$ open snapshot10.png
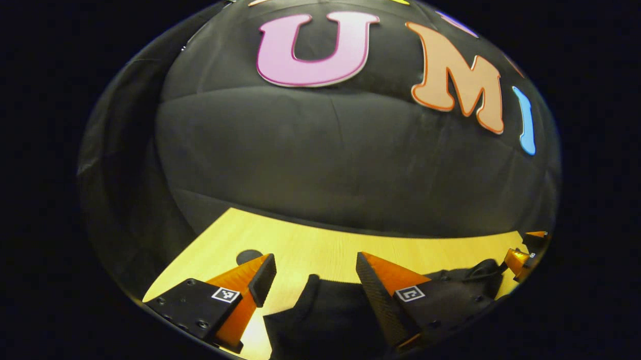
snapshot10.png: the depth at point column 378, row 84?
199 mm

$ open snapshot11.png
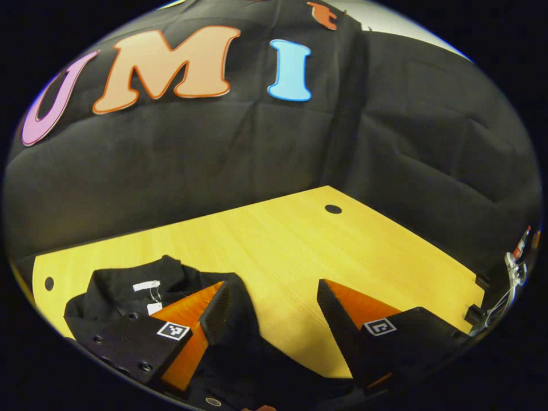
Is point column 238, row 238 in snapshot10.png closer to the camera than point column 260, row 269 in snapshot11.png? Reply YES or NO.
YES

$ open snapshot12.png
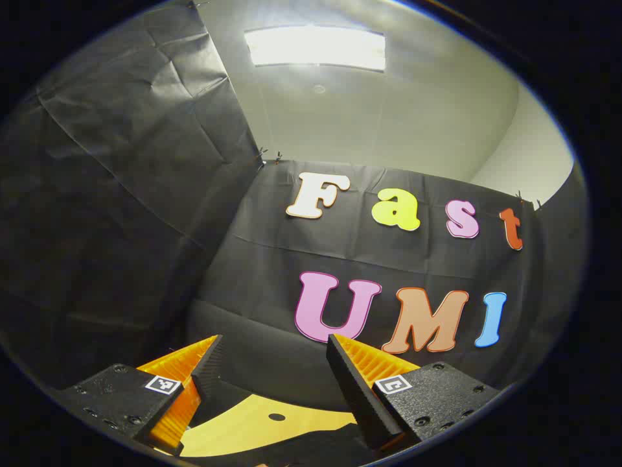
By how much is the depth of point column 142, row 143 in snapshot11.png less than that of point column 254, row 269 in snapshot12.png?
426 mm

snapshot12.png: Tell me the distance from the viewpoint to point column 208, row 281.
720 mm

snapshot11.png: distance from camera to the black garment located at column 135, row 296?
189 mm

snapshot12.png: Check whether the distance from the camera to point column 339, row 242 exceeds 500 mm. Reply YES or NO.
YES

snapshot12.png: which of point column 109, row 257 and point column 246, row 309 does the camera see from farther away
Point column 246, row 309

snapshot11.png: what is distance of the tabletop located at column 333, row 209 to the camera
531 mm

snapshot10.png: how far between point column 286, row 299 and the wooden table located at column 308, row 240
134 mm

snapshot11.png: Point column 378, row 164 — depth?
678 mm

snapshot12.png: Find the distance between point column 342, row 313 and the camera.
627 mm

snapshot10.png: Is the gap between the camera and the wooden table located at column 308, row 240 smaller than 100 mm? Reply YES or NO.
NO

